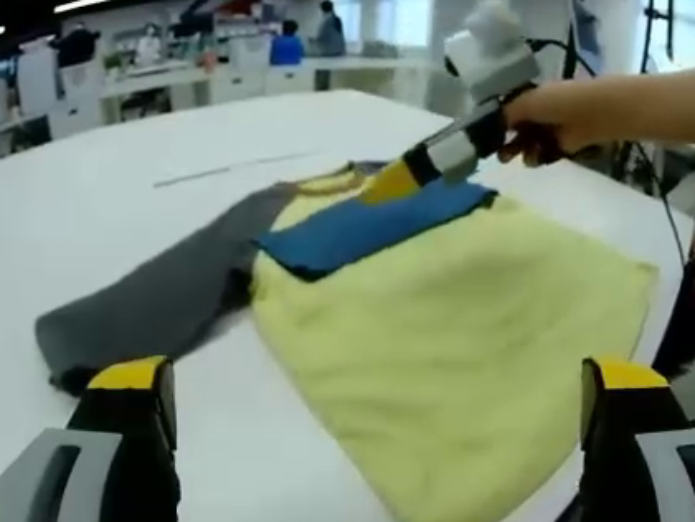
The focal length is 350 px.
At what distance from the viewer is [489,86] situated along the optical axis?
238 millimetres

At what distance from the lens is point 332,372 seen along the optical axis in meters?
0.23

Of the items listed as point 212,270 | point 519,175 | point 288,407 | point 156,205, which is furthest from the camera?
point 519,175

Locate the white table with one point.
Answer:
[0,240]

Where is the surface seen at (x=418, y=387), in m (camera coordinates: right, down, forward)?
(0.044, 0.082, 0.213)

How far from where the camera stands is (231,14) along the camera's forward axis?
4321 millimetres

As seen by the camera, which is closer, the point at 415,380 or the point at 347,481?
the point at 347,481

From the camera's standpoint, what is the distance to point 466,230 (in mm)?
371

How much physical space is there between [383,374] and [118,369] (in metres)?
0.17

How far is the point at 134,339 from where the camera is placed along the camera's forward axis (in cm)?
23.3

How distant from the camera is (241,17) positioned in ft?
14.48

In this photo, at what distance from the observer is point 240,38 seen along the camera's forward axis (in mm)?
2079

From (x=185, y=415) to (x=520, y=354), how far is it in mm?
234

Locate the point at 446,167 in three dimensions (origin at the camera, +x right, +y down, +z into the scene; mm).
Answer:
(82, -77, 275)

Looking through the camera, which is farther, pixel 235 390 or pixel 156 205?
pixel 156 205

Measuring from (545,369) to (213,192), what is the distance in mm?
436

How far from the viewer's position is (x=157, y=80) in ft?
6.63

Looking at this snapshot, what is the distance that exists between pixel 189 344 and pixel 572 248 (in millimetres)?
391
